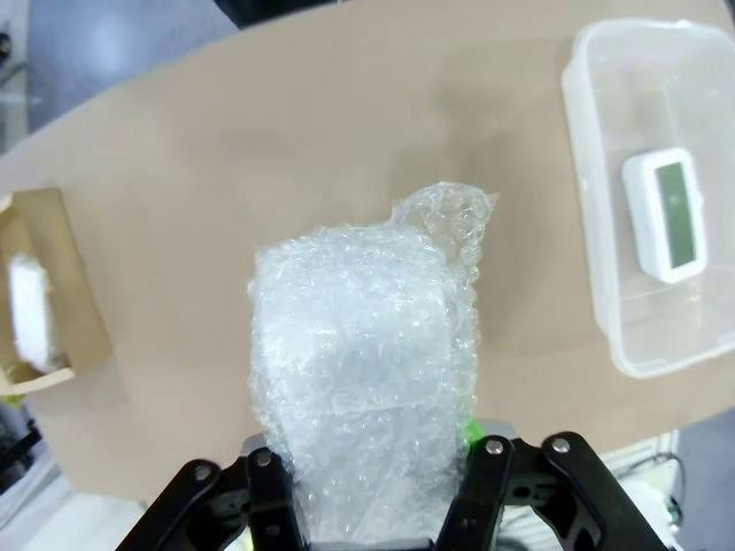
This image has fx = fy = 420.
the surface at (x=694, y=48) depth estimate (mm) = 271
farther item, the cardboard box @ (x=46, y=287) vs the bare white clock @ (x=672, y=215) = cardboard box
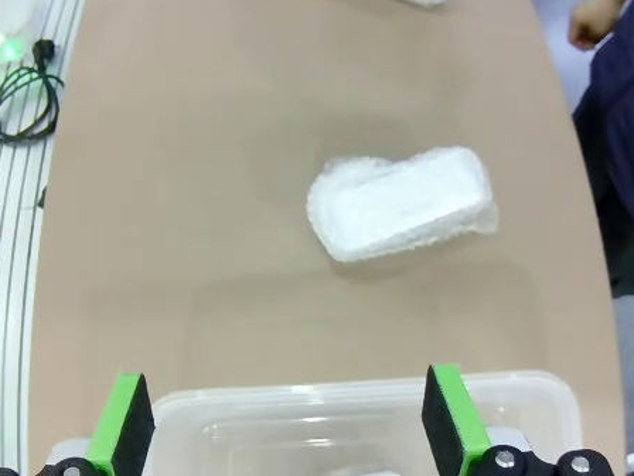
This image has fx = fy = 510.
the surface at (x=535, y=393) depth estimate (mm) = 349
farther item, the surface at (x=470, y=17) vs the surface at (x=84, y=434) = surface at (x=470, y=17)
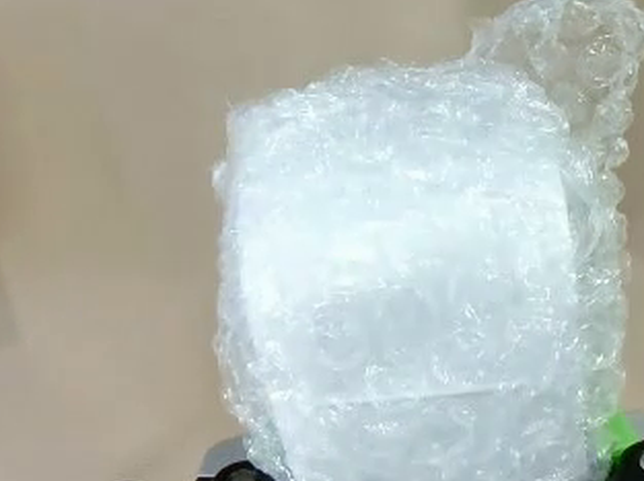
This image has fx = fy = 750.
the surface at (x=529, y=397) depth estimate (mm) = 99
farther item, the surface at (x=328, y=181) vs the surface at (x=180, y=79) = surface at (x=180, y=79)
